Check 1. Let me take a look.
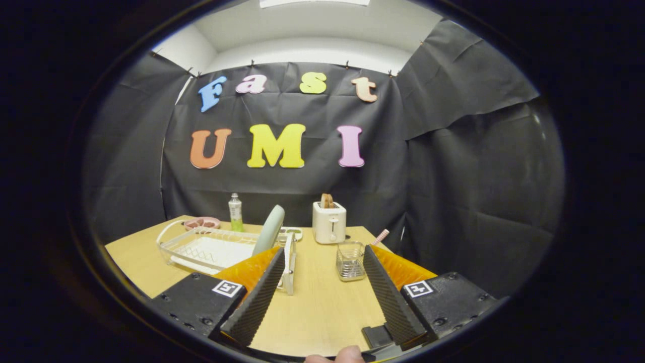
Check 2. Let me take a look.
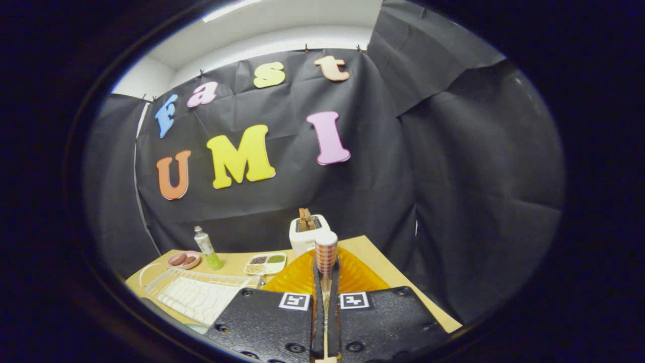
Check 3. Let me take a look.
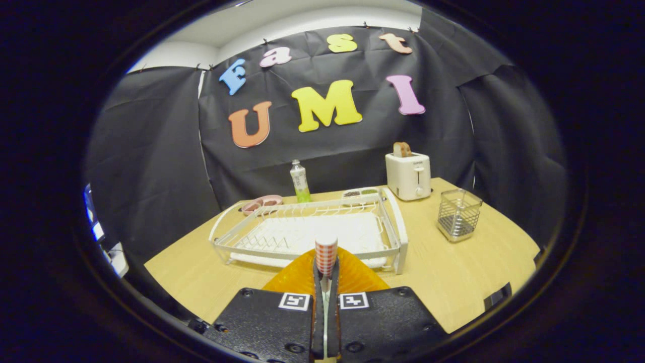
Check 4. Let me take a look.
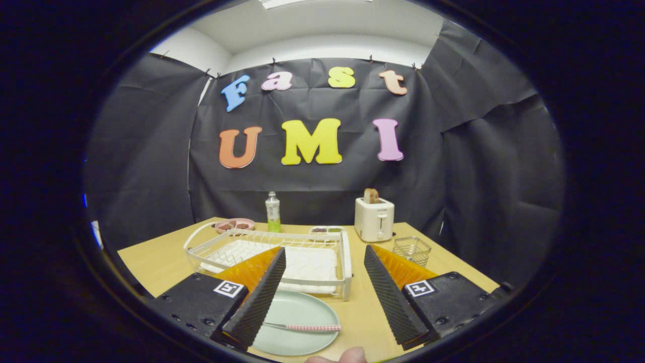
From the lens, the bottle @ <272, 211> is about 0.646 meters away.
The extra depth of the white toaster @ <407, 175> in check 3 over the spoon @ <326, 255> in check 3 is 0.414 meters.
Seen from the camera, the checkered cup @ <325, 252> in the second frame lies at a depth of 0.097 meters.
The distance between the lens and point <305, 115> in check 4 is 0.905 meters.
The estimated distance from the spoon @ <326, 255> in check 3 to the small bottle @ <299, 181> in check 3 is 0.552 meters.
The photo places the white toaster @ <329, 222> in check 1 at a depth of 0.638 meters.
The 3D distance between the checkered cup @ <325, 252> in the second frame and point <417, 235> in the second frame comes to 0.977 meters.
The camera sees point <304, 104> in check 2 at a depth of 0.764 meters.
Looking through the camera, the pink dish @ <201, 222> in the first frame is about 0.653 meters away.
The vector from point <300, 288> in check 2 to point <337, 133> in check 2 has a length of 0.805 meters.
